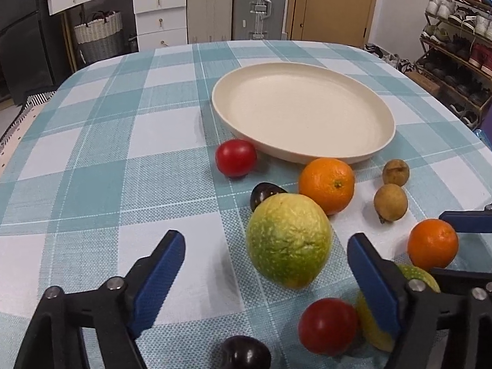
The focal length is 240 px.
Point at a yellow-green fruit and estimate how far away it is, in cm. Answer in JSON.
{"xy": [290, 232], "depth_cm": 11.0}
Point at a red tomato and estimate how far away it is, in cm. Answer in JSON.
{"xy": [327, 328], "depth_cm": 9.2}
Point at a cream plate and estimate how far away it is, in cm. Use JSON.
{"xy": [298, 112], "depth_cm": 26.3}
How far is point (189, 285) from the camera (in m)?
0.13
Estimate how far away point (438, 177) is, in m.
0.21
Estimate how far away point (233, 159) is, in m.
0.18
